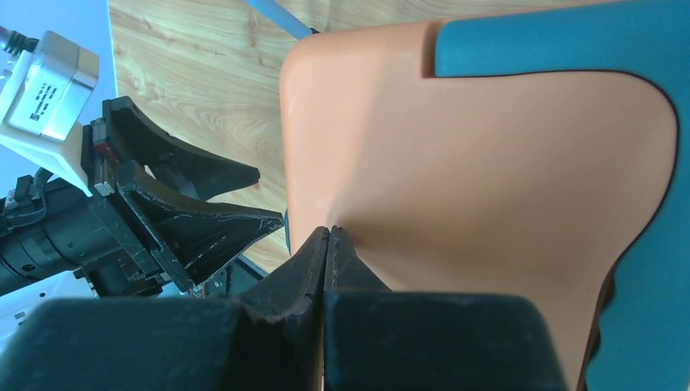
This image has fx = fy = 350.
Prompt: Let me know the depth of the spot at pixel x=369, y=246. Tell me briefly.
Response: 14.2 centimetres.

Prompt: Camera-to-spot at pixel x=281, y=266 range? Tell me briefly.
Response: Around 9.8 centimetres.

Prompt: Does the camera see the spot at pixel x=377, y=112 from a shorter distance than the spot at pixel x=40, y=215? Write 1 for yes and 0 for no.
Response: 1

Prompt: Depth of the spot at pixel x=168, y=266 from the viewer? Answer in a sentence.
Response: The camera is 22.5 centimetres from the spot at pixel x=168, y=266.

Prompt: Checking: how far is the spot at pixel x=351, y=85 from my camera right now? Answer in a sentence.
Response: It's about 12.6 centimetres away.

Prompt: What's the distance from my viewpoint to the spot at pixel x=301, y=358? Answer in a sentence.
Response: It's 6.1 centimetres away.

